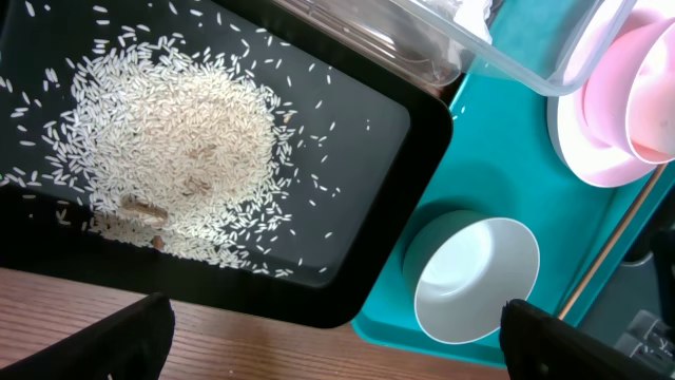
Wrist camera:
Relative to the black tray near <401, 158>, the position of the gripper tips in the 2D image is lower.
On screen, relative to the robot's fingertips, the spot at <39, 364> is lower.
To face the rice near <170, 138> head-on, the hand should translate 10.8 centimeters to the left and 0.6 centimeters up.
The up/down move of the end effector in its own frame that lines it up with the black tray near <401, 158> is 2.5 centimeters down.
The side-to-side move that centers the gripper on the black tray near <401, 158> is 5.0 centimeters to the right.
